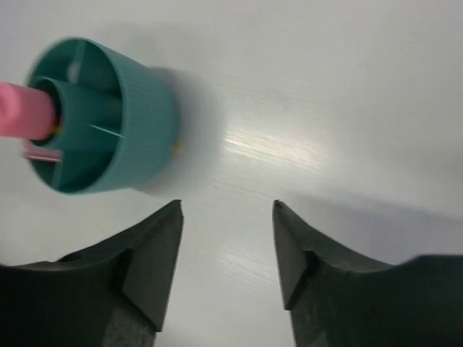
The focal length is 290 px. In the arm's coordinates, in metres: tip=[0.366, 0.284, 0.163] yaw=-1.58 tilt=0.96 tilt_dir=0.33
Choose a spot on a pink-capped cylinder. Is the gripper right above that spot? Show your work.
Pink-capped cylinder: at (27, 116)
Going straight down, the gripper lands at: (294, 193)
Gap right in the picture ≈ -0.168 m
Gap up in the picture ≈ 0.061 m
Picture right, in the arm's axes = (cos(yaw), sin(yaw)) = (cos(-1.58), sin(-1.58)) = (-0.009, -1.000)
Picture up, in the arm's axes = (-sin(yaw), cos(yaw)) = (1.000, -0.009)
Move = gap right · picture right + gap up · picture up = -0.168 · (-0.009, -1.000) + 0.061 · (1.000, -0.009) = (0.063, 0.167) m
New position = tip + move = (0.366, 0.284) + (0.063, 0.167) = (0.429, 0.451) m
Length of the move = √(0.063² + 0.167²) = 0.178 m
Lined up (within 0.02 m)? 0.178 ≥ 0.02, so no
